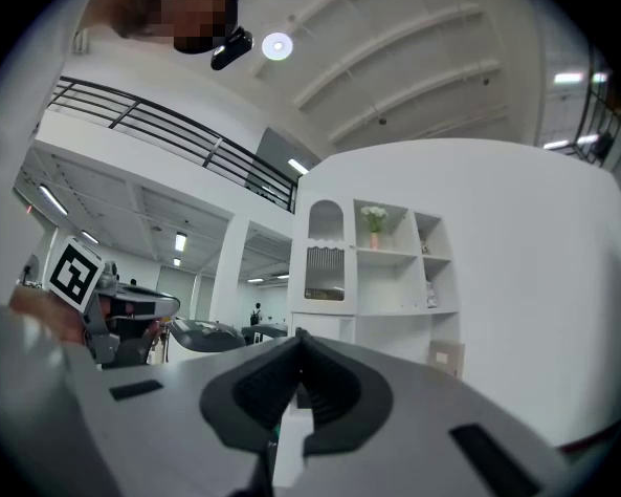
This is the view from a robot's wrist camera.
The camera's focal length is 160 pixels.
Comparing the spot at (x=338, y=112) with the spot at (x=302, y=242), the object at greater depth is the spot at (x=338, y=112).
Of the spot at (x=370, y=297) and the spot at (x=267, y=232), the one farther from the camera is the spot at (x=267, y=232).
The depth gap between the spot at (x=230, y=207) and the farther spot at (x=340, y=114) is 2.0 metres.
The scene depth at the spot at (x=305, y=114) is 3.9 metres.
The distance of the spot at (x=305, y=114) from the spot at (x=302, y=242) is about 5.0 metres.
